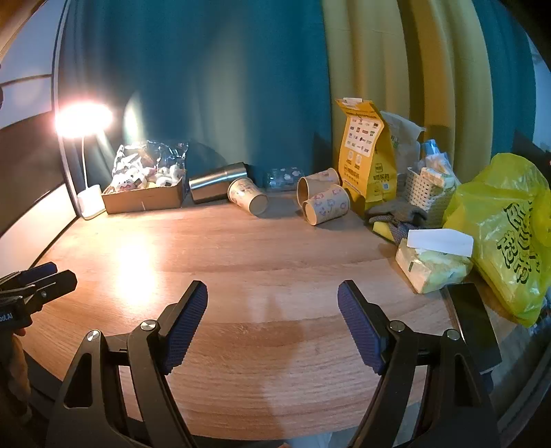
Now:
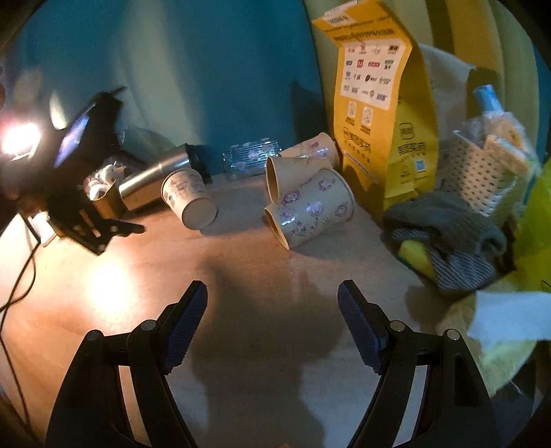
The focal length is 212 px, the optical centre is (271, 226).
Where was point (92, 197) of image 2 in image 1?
[158, 185]
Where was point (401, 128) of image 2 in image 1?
[375, 166]
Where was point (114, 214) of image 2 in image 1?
[179, 200]
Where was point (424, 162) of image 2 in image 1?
[388, 185]
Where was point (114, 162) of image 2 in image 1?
[178, 164]
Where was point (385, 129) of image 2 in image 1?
[366, 167]
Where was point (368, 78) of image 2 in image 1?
[361, 139]
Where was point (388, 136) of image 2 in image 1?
[368, 171]
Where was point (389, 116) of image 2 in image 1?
[369, 161]
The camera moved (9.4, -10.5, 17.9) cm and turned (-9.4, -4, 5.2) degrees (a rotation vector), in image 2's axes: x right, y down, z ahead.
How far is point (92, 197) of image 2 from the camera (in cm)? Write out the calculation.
Same point in image 1: (158, 185)
Lens distortion: too large to triangulate
Estimated depth: about 31.5 cm
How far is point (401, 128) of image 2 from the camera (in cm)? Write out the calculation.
Same point in image 1: (375, 166)
Lens distortion: too large to triangulate
Estimated depth: about 16.6 cm
